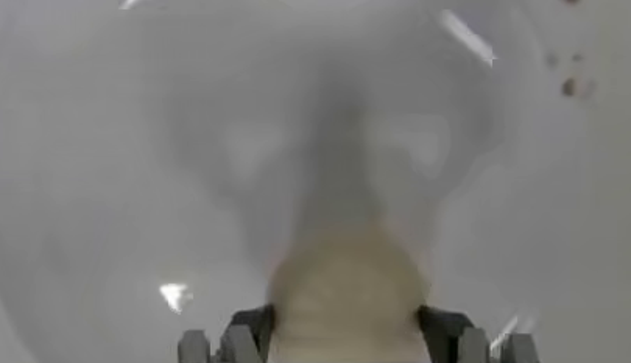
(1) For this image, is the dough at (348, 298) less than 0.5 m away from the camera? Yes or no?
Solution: Yes.
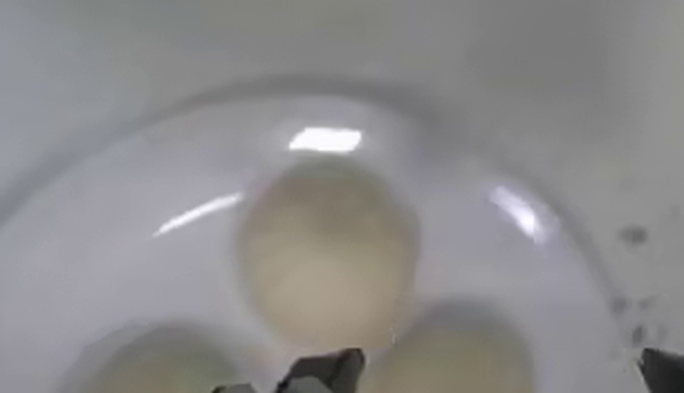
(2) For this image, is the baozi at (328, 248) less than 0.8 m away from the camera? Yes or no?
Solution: Yes.
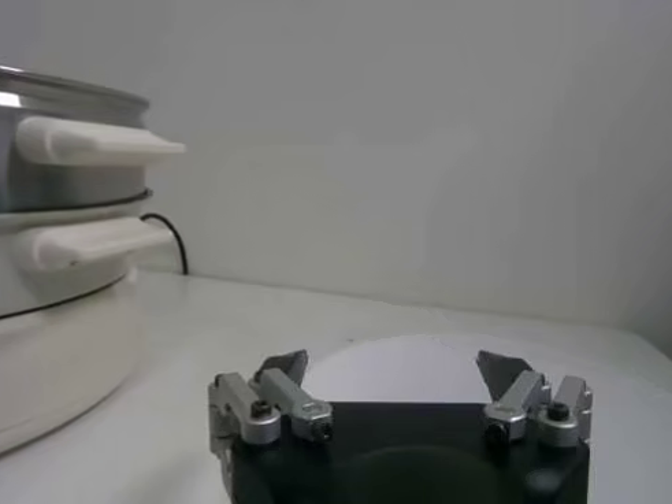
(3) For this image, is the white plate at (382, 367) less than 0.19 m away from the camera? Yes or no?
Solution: No.
